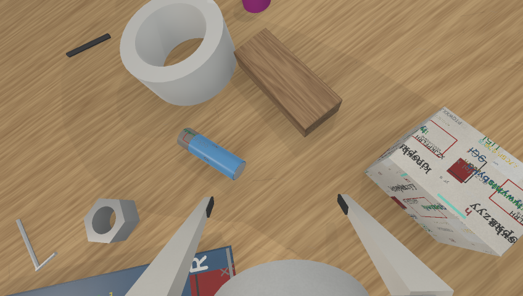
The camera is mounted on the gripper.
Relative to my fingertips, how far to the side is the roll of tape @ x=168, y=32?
0.119 m to the left.
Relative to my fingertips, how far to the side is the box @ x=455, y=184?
0.106 m to the right.
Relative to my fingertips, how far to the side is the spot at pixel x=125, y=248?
0.144 m to the left.
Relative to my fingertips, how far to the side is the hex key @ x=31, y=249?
0.251 m to the left.
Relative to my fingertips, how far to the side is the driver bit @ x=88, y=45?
0.243 m to the left.
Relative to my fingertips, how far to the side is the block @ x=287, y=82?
0.014 m to the right.
